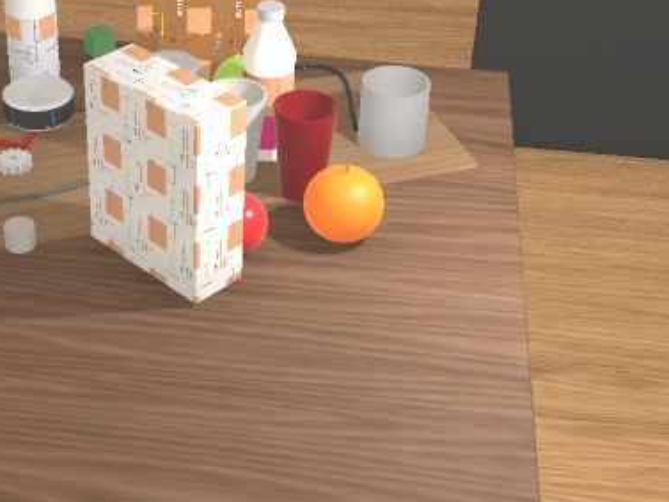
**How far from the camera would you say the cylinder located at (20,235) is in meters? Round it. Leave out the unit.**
1.3

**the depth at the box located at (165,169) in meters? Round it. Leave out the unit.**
1.2

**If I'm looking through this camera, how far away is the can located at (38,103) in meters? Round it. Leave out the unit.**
1.5

